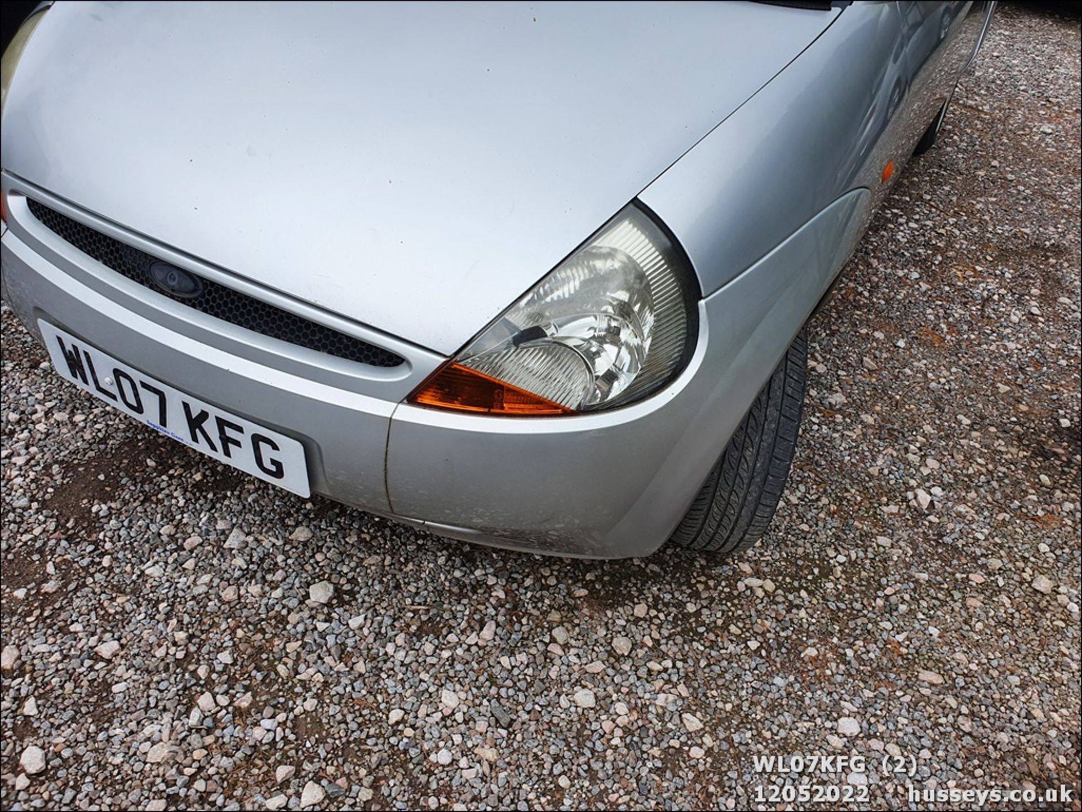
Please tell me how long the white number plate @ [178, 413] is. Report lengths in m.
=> 0.48 meters.
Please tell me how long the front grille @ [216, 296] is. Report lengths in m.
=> 0.57 meters.
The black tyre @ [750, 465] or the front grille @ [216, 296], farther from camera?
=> The black tyre.
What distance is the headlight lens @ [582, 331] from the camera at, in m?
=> 1.57 meters.
